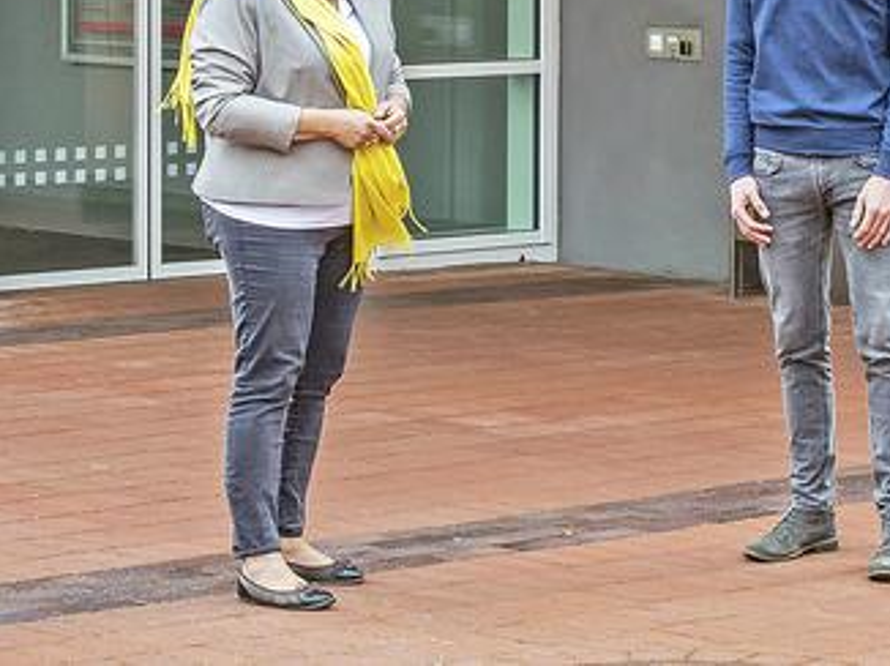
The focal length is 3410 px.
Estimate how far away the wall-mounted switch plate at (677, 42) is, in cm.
1452.3
